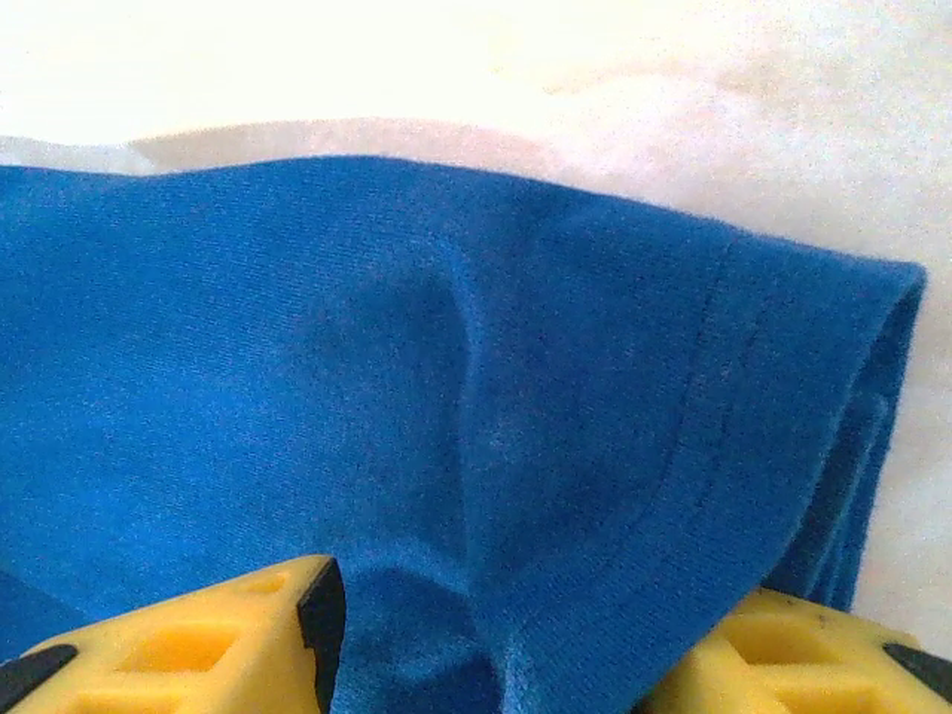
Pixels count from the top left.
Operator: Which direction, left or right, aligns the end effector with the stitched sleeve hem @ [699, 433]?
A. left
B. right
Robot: B.
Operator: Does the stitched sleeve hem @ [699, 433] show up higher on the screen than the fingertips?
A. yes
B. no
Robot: A.
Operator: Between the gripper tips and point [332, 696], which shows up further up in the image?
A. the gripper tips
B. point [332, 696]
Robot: A.
